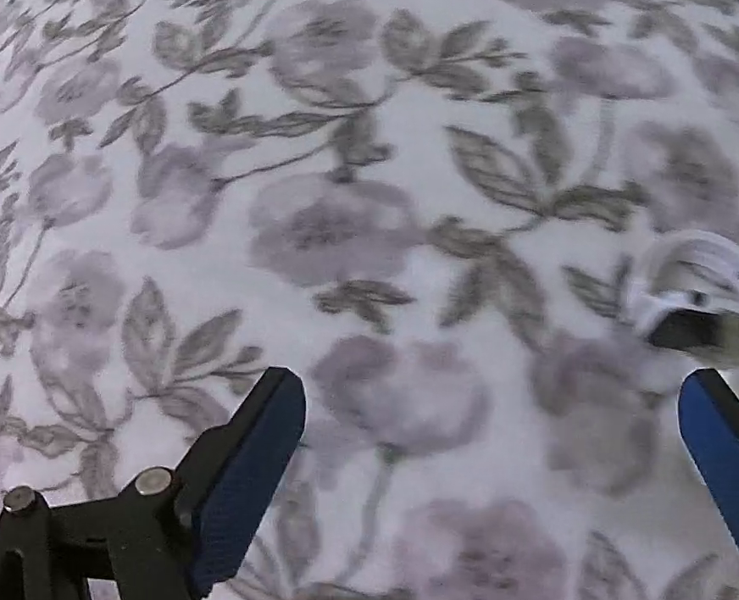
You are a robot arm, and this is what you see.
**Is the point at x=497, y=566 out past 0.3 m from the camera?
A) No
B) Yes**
A

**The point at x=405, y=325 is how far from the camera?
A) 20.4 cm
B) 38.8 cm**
A

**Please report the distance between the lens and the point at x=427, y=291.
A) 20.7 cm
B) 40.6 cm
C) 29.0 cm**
A

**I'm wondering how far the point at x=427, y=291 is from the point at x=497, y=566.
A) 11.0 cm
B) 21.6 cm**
A

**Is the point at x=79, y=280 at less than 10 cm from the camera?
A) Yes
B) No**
B

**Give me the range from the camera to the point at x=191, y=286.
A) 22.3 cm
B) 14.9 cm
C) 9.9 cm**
A

